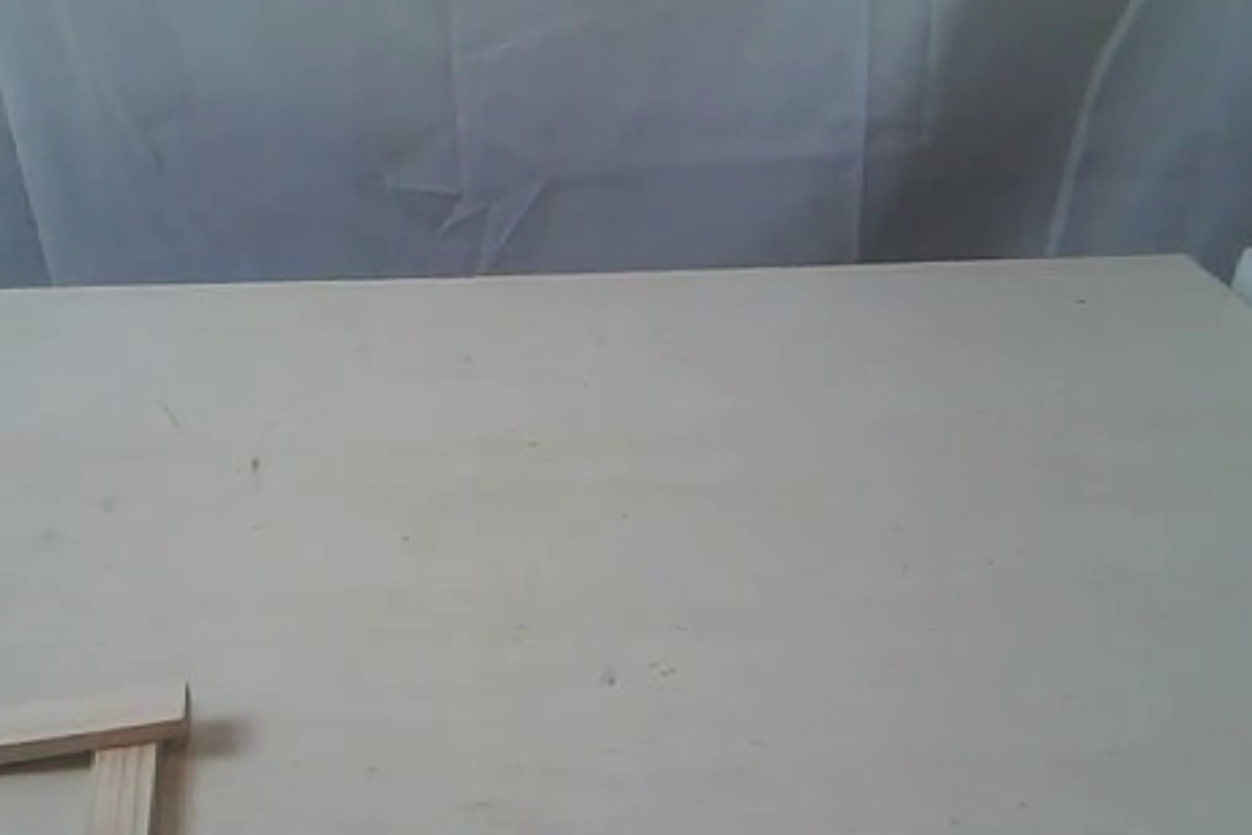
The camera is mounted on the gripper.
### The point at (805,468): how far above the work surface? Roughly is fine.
Roughly 0 cm.

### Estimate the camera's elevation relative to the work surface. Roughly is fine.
Roughly 27 cm.

